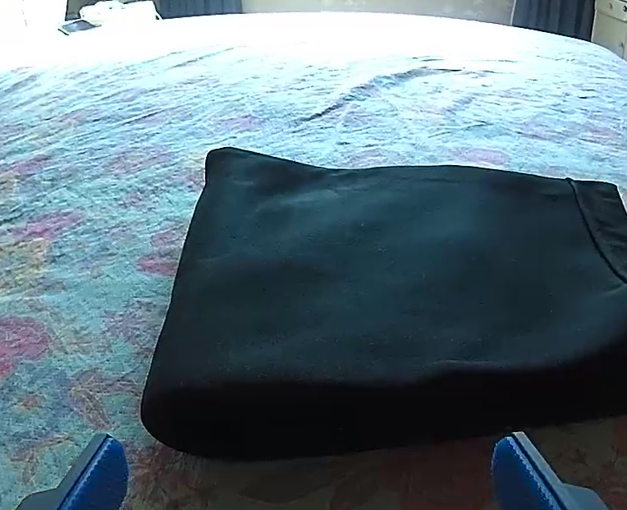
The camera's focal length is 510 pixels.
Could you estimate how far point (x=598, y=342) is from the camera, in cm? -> 21.3
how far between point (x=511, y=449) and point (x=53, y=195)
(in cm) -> 47.6
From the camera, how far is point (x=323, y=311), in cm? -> 23.4
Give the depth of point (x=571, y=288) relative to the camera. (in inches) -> 9.9
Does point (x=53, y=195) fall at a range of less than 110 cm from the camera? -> yes
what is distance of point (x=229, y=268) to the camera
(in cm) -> 26.4
